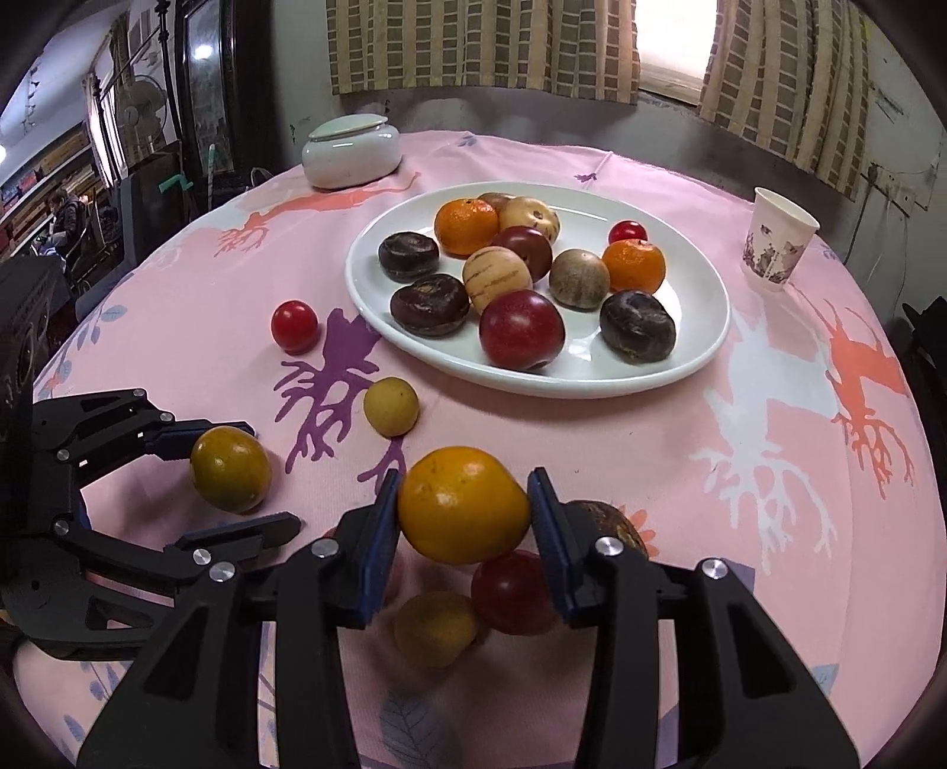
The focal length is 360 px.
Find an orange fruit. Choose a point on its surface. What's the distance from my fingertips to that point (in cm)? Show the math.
Where the fingertips would meet: at (471, 486), depth ≈ 12.9 cm
Orange fruit: at (462, 515), depth ≈ 9.5 cm
Forward = object depth - fingertip depth = 9.5 - 12.9 = -3.4 cm
Right of the fingertips ≈ -0.3 cm
Down from the fingertips ≈ -0.1 cm
Straight-line distance = √(forward² + right² + down²) = √((-3.4)² + (-0.3)² + (-0.1)²) = 3.4 cm
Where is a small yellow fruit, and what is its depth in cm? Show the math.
Position in the image: (391, 407)
Edge pixels: (378, 380), (405, 434)
Size in pixels = √((405 - 378)² + (434 - 380)²) = 60 px
Actual size ≈ 2.7 cm
Distance from the camera = focal length × actual size / size in pixels = 360 × 2.7 / 60 = 16.2 cm
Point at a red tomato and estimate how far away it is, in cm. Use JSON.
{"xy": [512, 592], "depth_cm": 10.2}
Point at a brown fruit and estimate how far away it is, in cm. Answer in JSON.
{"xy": [616, 524], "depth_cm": 11.6}
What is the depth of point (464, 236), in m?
0.239
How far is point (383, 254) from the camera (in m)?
0.228
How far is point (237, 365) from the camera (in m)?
0.201
